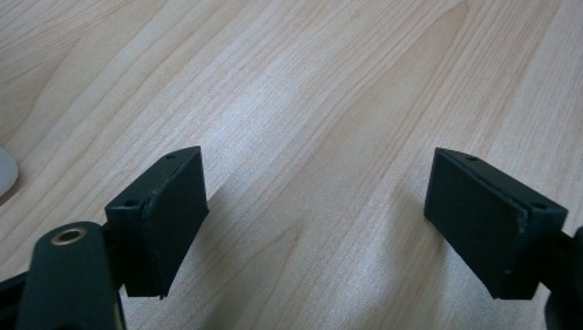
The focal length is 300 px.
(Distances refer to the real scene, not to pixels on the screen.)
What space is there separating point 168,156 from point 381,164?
0.073m

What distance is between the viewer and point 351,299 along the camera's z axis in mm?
91

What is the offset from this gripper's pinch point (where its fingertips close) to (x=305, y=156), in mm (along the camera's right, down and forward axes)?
(-4, -5, 1)

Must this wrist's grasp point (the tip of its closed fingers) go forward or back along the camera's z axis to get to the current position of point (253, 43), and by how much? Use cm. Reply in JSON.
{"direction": "forward", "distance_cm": 2.5}

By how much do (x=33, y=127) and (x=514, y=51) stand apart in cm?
20.8

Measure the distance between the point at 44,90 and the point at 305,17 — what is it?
0.395ft

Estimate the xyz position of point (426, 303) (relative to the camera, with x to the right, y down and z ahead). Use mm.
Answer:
(42, 42, 91)

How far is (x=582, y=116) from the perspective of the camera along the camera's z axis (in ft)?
0.393

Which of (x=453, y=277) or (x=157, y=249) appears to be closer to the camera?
(x=157, y=249)

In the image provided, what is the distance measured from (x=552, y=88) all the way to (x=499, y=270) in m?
0.105

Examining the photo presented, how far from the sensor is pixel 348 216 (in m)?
0.103

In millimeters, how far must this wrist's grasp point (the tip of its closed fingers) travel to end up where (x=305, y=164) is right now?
5

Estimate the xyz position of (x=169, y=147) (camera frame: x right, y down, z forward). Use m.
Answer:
(-0.046, -0.007, 0.113)

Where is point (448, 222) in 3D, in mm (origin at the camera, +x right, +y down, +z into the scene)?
(43, 15, 81)

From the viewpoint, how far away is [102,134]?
0.116 m

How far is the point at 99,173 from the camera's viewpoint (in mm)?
108

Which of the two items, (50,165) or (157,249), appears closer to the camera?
(157,249)

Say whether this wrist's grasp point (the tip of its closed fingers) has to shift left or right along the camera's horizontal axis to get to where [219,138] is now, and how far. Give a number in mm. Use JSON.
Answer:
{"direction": "left", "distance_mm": 38}

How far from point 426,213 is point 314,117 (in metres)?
0.055

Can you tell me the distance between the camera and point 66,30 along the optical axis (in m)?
0.142

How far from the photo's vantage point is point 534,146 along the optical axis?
114 mm

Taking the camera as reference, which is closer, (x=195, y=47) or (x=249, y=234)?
(x=249, y=234)

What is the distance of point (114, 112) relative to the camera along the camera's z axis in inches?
4.74

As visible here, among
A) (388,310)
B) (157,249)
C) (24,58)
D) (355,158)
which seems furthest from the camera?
(24,58)

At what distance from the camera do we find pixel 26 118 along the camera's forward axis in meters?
0.119

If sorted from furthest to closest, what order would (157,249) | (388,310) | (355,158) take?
(355,158) > (388,310) > (157,249)

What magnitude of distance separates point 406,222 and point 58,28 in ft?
0.586
